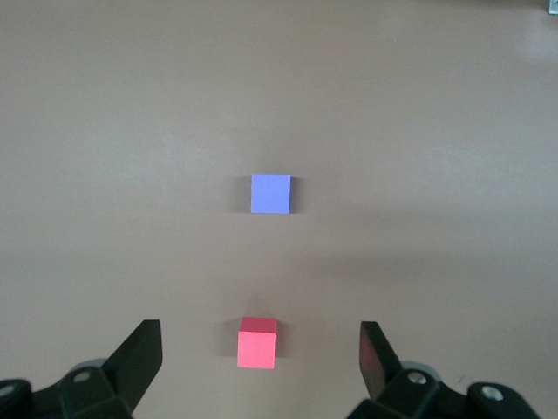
<question>Can you tell me whether moving the gripper 20cm forward would bring its fingertips beyond the pinkish-red cube @ [256, 333]?</question>
<answer>no</answer>
<question>What is the camera-frame offset (left/right, up/down, forward/back) of the purple-blue cube @ [270, 188] relative to the pinkish-red cube @ [256, 333]?</question>
<answer>right by 2.4cm, up by 23.7cm, back by 2.4cm</answer>
